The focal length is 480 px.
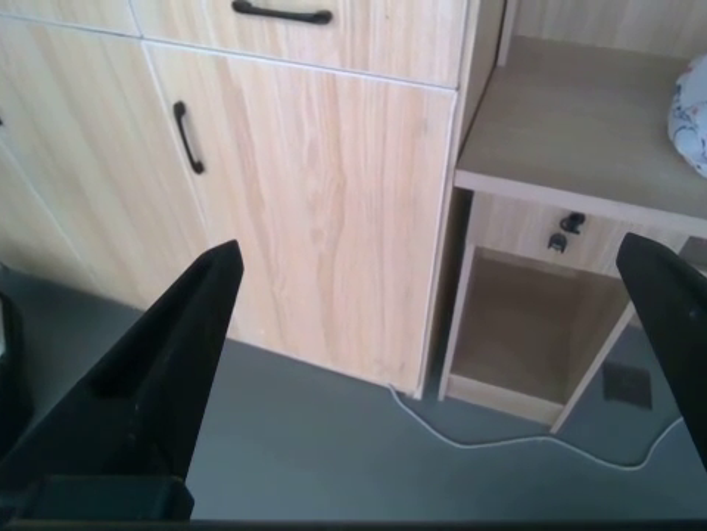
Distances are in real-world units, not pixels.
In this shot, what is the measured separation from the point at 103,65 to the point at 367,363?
642 millimetres

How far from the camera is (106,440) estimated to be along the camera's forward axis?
75 mm

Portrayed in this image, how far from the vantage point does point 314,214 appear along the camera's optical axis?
2.313 feet

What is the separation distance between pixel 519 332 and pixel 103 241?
84.3cm

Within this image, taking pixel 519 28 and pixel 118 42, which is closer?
pixel 118 42

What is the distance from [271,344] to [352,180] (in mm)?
495

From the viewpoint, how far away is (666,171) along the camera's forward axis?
56.4 cm

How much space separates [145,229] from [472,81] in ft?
2.03

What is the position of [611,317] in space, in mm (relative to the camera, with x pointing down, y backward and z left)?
(82, -724, -401)

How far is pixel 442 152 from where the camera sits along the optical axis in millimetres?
565

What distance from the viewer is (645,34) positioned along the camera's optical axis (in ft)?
2.42

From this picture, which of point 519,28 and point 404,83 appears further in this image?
point 519,28

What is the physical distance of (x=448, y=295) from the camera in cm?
84.8

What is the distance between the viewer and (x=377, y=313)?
2.689 ft

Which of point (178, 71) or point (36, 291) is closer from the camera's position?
point (178, 71)

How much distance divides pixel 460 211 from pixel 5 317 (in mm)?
868

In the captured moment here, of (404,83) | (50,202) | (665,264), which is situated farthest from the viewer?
(50,202)

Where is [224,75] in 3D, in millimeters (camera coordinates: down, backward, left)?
(-226, -593, 153)

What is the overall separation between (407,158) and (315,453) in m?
0.64

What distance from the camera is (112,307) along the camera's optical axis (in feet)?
3.86

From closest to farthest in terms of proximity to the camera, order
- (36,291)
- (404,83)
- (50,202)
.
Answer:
(404,83), (50,202), (36,291)

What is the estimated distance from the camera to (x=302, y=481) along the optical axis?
0.93 m

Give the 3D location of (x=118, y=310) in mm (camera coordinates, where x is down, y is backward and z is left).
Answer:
(107, -1169, 549)
